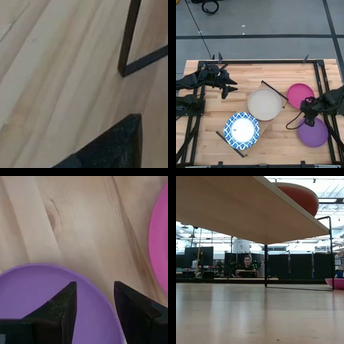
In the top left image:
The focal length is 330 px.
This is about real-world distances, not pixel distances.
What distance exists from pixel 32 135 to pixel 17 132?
0.013 m

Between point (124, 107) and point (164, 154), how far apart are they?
0.061m

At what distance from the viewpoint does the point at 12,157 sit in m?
0.305

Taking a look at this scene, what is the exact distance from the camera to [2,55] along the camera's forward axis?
36.6 centimetres

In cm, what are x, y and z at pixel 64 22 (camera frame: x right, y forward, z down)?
(-2.1, 39.6, -7.1)

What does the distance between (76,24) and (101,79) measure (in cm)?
8.1

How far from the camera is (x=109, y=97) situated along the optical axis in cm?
33.9

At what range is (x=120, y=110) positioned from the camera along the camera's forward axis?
33.1 cm

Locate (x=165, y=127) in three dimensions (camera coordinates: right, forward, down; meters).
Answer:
(0.080, 0.320, 0.044)

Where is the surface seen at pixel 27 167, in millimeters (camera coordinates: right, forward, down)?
(-44, 299, 70)

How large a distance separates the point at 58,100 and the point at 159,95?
102mm

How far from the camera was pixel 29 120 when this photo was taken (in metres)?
0.324

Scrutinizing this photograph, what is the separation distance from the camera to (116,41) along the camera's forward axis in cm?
38.1

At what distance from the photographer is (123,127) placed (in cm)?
9.3

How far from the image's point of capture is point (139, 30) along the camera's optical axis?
0.393 metres

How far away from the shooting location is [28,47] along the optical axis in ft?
1.224
